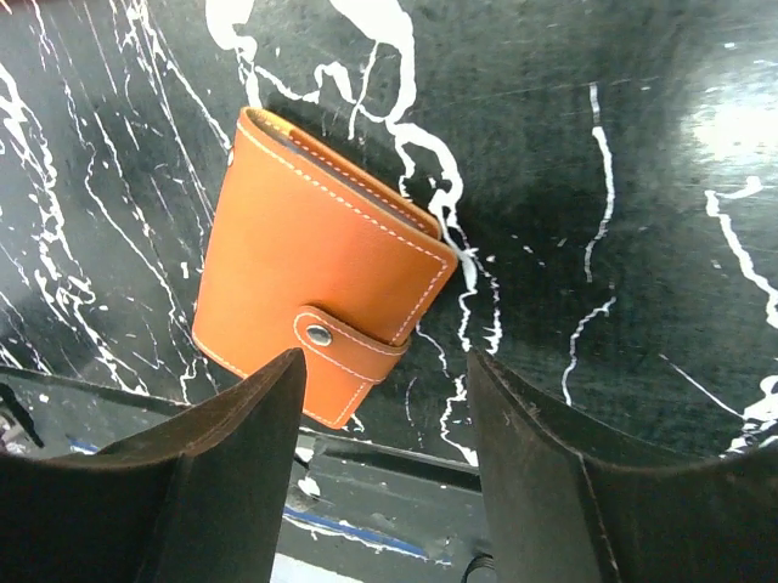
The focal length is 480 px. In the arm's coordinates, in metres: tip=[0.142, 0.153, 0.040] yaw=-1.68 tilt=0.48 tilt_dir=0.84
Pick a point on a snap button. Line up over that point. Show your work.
Snap button: at (317, 333)
Spot straight below the gripper: (401, 334)
Gap right in the image ≈ -0.028 m
Gap up in the image ≈ -0.004 m
Image right, in the arm's axes = (cos(yaw), sin(yaw)) = (cos(-1.68), sin(-1.68)) = (-0.109, -0.994)
Image up, in the arm's axes = (-sin(yaw), cos(yaw)) = (0.994, -0.109)
Move = gap right × image right + gap up × image up = -0.028 × (-0.109, -0.994) + (-0.004) × (0.994, -0.109) = (-0.001, 0.028) m
New position = tip + move = (0.142, 0.153) + (-0.001, 0.028) = (0.141, 0.181) m
Distance to move = √((-0.001)² + 0.028²) = 0.028 m
Lined up before moving (within 0.02 m)? 0.028 ≥ 0.02, so no
